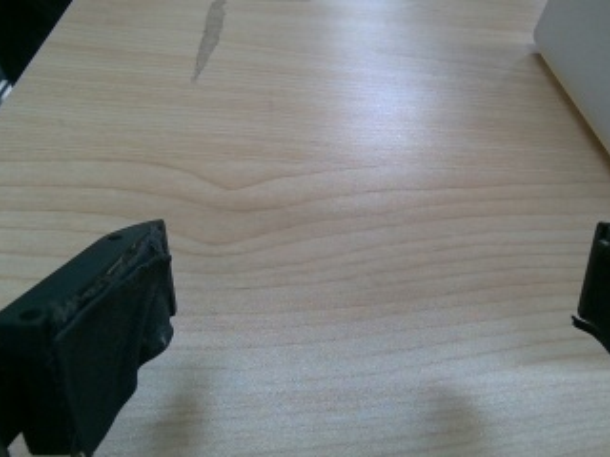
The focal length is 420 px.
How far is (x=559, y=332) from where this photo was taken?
12.4 cm

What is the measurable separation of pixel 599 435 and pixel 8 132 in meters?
0.216

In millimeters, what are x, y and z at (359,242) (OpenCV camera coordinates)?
(19, 5, 140)

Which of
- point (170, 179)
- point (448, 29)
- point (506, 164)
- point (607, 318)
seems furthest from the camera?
point (448, 29)

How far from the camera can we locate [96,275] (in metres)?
0.065

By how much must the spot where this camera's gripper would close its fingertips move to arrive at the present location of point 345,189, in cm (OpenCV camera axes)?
(-0.2, -1.7, 4.4)

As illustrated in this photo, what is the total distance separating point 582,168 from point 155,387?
18.6 cm

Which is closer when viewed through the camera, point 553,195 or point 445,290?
point 445,290

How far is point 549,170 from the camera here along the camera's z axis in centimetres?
17.1

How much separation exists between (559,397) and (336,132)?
0.124 metres

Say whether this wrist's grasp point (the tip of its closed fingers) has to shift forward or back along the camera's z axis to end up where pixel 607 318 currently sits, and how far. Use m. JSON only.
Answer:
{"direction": "back", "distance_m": 0.033}

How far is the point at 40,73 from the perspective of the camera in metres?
0.183

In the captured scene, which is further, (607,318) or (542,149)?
(542,149)

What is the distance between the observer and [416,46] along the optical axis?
229mm

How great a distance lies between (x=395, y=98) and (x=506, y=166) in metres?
0.061

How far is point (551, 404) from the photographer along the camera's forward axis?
109mm

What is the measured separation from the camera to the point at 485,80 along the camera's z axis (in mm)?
213

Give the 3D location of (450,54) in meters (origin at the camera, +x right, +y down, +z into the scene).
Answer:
(0.082, -0.099, 0.228)

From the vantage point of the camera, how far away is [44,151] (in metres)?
0.154

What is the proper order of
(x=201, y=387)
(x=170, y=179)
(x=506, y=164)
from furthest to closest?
1. (x=506, y=164)
2. (x=170, y=179)
3. (x=201, y=387)

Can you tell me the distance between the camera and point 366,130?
0.582 ft

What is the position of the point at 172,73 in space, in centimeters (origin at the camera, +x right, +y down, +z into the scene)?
(-6.0, -7.0, 19.1)

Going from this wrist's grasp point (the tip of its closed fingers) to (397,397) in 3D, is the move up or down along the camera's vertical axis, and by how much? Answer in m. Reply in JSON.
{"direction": "down", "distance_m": 0.043}

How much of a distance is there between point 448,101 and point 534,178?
0.186 ft

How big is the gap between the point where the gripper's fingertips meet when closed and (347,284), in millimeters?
24

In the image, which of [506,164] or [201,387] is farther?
[506,164]
